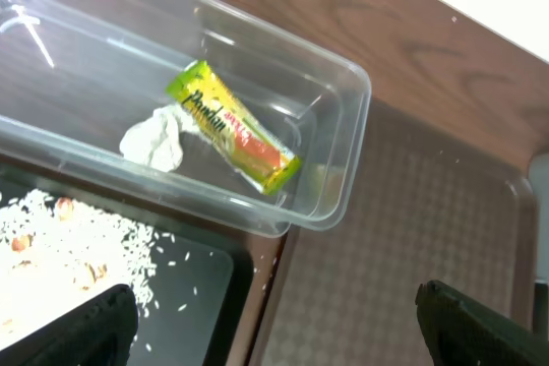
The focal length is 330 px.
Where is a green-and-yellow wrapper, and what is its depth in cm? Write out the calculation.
Location: (253, 150)
Endpoints: (180, 73), (285, 182)
Apparent size = √((285 − 180)² + (182 − 73)²) = 151 px
Actual size ≈ 13.5 cm
Distance = focal length × actual size / apparent size = 330 × 13.5 / 151 = 29.5 cm
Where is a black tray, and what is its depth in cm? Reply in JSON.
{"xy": [189, 334], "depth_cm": 28.0}
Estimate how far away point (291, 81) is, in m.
0.296
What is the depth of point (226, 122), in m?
0.306
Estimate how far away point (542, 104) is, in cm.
47.1
